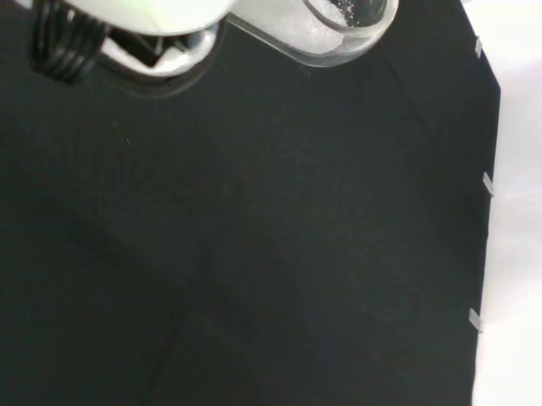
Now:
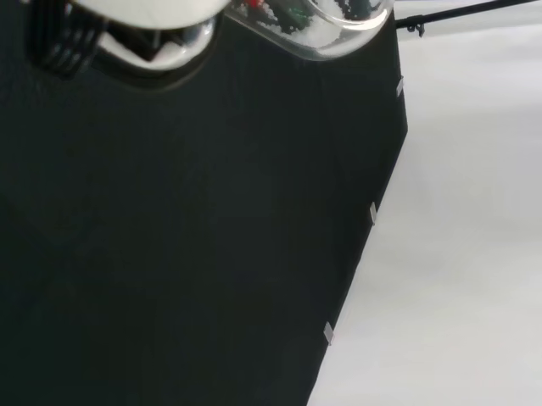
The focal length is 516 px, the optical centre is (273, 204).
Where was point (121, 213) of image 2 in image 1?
[231, 240]
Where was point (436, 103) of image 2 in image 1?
[524, 52]
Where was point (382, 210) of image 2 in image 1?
[498, 178]
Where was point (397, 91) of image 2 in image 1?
[476, 52]
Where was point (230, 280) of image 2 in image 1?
[354, 284]
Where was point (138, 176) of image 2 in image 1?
[237, 202]
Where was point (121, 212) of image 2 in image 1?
[231, 239]
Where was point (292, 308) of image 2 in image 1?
[428, 301]
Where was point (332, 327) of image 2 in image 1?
[477, 313]
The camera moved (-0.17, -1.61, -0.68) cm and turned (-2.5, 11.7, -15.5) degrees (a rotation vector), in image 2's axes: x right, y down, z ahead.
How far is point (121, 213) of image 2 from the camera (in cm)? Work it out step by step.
Same point in image 1: (231, 240)
Lens distortion: small
With the camera's turn undone = (231, 240) rotated by (2.5, -11.7, 15.5) degrees = (118, 191)
Parallax in y = 191 − 213 = -22 px
Pixels from centre = 191 − 204 = -13 px
Depth = (focal length × move down − pixels from centre × move ahead) / parallax = (516 × (-1.61) − (-13) × (-0.68)) / (-22) = (-830.76 − 8.84) / (-22) = -839.6 / (-22) = 38.2 cm
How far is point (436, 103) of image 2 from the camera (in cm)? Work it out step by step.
Same point in image 1: (524, 52)
Lens distortion: small
With the camera's turn undone = (524, 52) rotated by (2.5, -11.7, 15.5) degrees = (438, 95)
Parallax in y = 95 − 103 = -8 px, too small to triangulate
Depth by eye ≈ 108.7 cm
